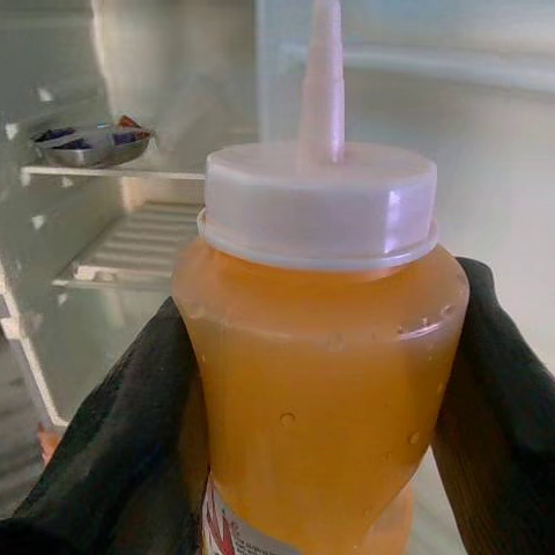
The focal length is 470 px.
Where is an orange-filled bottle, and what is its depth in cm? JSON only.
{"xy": [320, 295], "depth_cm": 6.2}
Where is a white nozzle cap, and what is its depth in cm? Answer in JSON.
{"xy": [313, 202], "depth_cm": 5.7}
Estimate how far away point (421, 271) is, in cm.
6.8
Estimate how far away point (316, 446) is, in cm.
6.8
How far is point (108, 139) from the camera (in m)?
0.622
